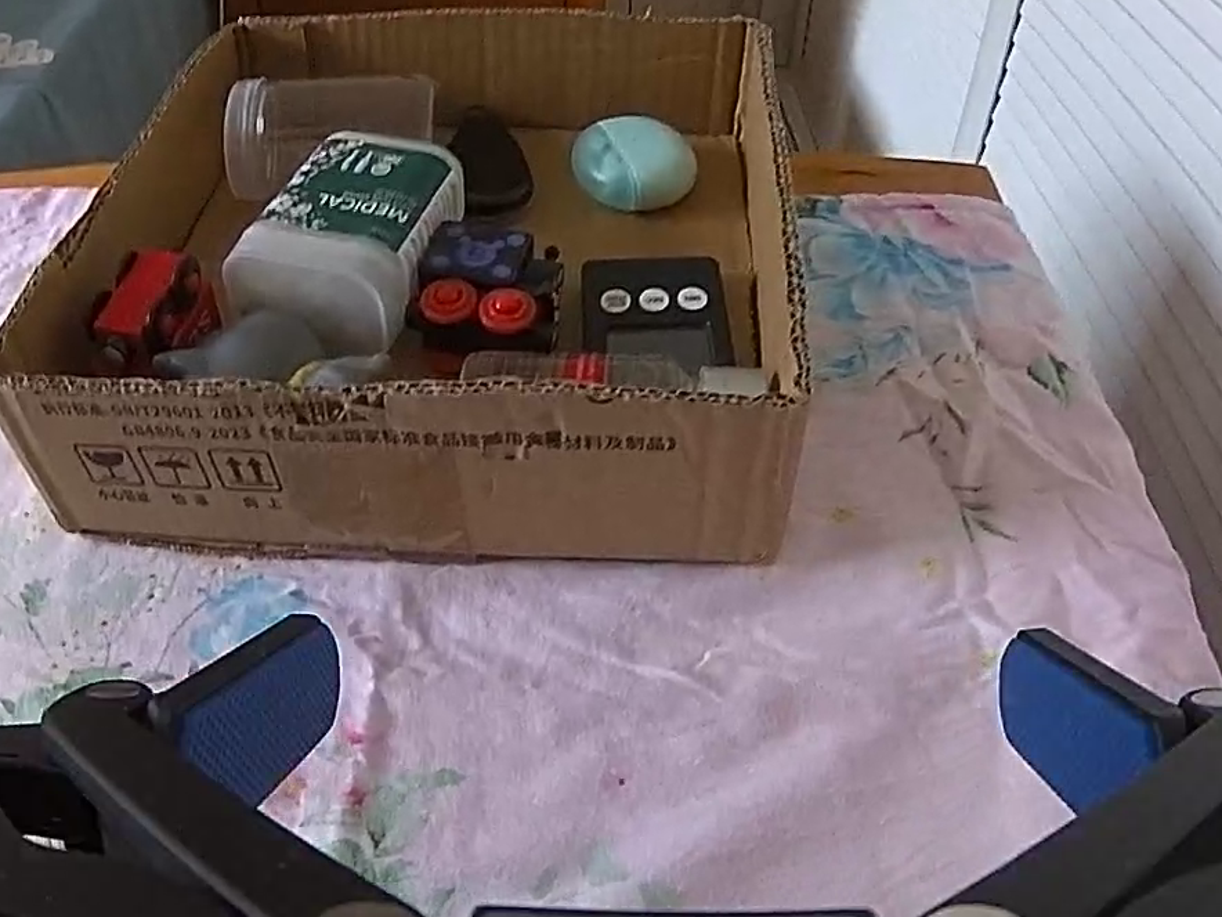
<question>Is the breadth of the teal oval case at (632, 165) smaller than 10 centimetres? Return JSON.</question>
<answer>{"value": true}</answer>
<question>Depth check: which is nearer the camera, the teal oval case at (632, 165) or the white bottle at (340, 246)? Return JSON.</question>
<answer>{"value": "white bottle"}</answer>
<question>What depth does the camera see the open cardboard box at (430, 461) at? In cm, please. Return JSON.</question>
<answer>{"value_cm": 28.5}</answer>
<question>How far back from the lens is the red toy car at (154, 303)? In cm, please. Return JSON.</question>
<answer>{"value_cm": 30.8}</answer>
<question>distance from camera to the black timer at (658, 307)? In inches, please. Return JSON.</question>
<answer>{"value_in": 14.5}</answer>
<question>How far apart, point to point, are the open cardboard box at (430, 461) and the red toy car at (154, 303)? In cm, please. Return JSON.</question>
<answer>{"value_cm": 11.5}</answer>
